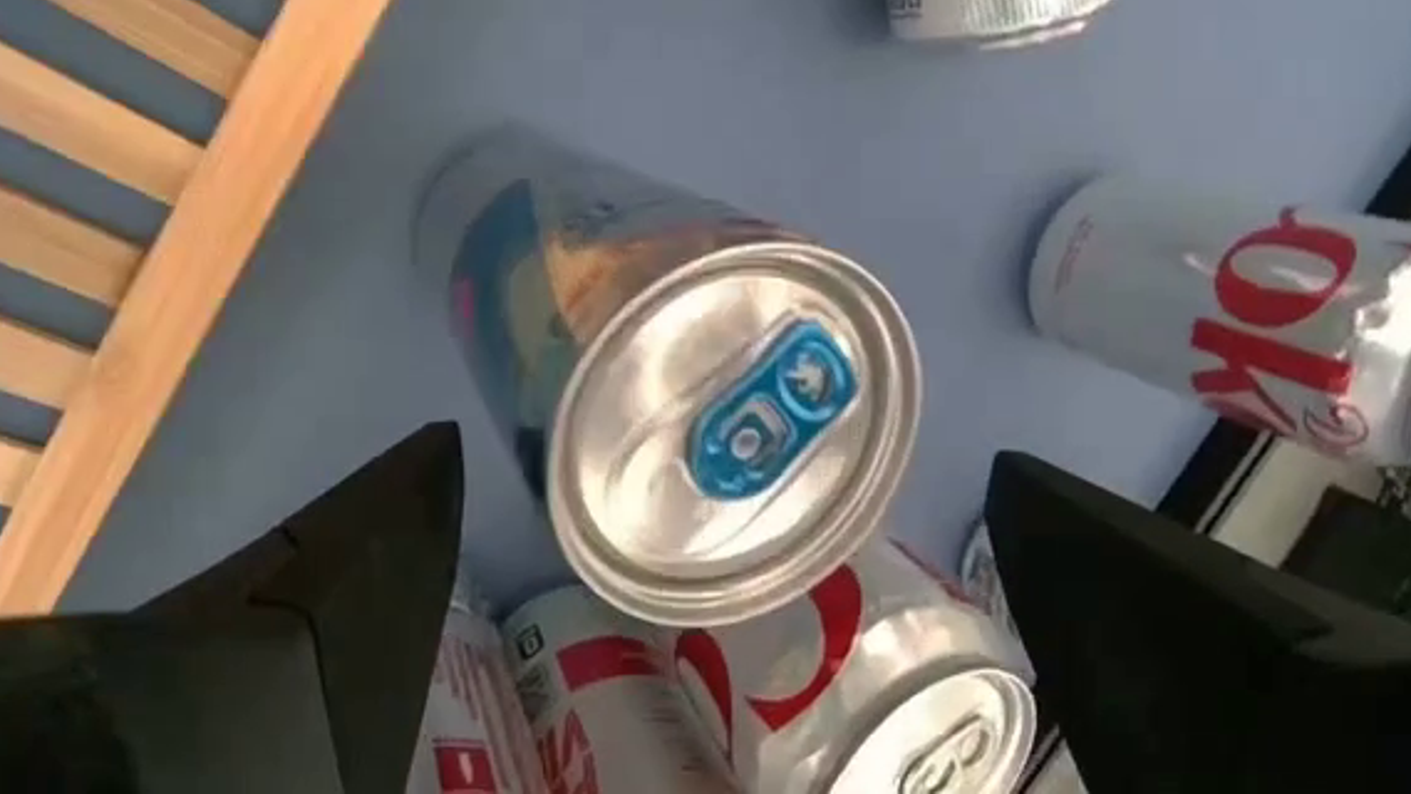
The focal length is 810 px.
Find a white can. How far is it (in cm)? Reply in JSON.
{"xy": [1270, 308], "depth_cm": 21.5}
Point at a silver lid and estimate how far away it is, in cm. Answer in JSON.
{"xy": [698, 559], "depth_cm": 10.6}
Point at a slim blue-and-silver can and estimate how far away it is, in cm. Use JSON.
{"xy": [688, 343], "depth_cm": 9.6}
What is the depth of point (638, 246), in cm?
10.1
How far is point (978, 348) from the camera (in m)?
0.29
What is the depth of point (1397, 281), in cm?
19.7
